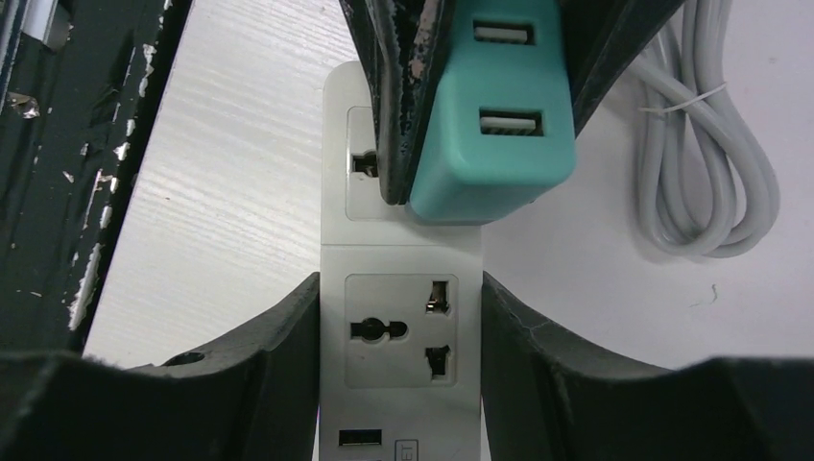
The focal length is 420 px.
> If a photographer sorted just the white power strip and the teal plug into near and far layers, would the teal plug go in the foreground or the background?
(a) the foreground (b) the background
a
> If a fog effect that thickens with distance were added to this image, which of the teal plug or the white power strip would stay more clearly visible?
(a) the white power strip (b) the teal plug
b
